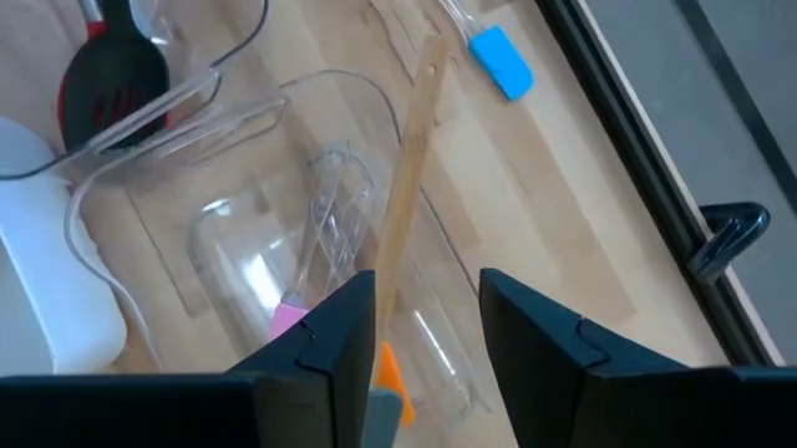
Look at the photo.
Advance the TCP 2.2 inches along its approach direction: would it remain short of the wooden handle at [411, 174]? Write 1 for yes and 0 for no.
1
